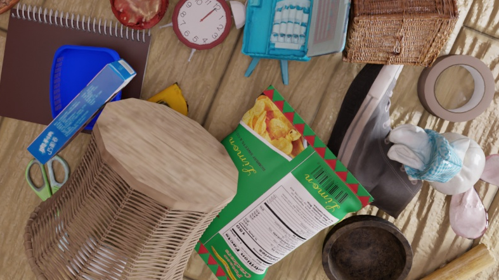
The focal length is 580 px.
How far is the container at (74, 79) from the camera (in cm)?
81.8
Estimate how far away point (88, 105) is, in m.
0.73
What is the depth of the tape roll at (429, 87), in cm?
81.1
